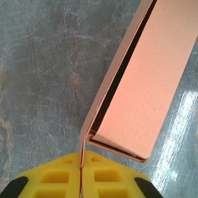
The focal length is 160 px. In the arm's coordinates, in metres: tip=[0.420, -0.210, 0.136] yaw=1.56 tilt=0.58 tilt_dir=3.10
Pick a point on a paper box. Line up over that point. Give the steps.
Paper box: pixel (154, 74)
Spot straight below the gripper: (80, 137)
Gap right in the image ≈ 0.051 m
Gap up in the image ≈ 0.053 m
Image right, in the arm's axes = (cos(yaw), sin(yaw)) = (cos(1.56), sin(1.56)) = (0.011, 1.000)
Image up, in the arm's axes = (-sin(yaw), cos(yaw)) = (-1.000, 0.011)
Move = gap right × image right + gap up × image up = 0.051 × (0.011, 1.000) + 0.053 × (-1.000, 0.011) = (-0.052, 0.052) m
New position = tip + move = (0.420, -0.210) + (-0.052, 0.052) = (0.368, -0.158) m
Length of the move = √((-0.052)² + 0.052²) = 0.074 m
Already lined up (within 0.02 m)? 0.074 ≥ 0.02, so no
